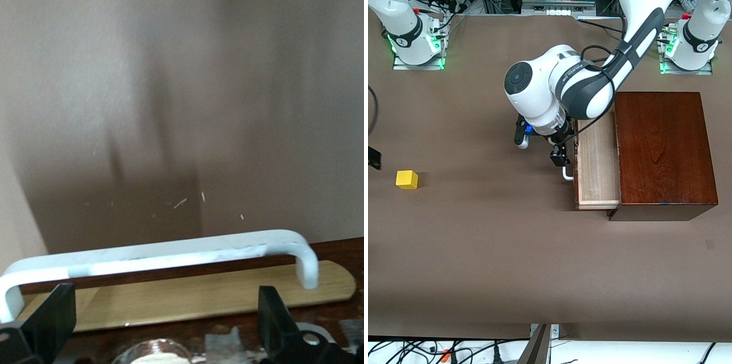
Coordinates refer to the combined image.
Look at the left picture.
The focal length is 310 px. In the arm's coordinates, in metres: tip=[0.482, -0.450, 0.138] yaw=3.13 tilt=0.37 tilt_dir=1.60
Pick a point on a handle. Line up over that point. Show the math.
Handle: at (160, 257)
Going straight down, the gripper lands at: (172, 174)
Error right in the image ≈ -0.002 m
Error up in the image ≈ 0.018 m (as if seen from straight overhead; perspective puts the point's pixel below the landing spot)
Image right, in the arm's axes = (cos(yaw), sin(yaw)) = (cos(3.13), sin(3.13)) = (-1.000, 0.012)
Image up, in the arm's axes = (-sin(yaw), cos(yaw)) = (-0.012, -1.000)
Move = error right × image right + error up × image up = -0.002 × (-1.000, 0.012) + 0.018 × (-0.012, -1.000) = (0.002, -0.018) m
Target = tip + move = (0.482, -0.450) + (0.002, -0.018) = (0.484, -0.468) m
Distance to move = √(0.002² + (-0.018)²) = 0.018 m
Already lined up (within 0.02 m)? 0.018 < 0.02, so yes
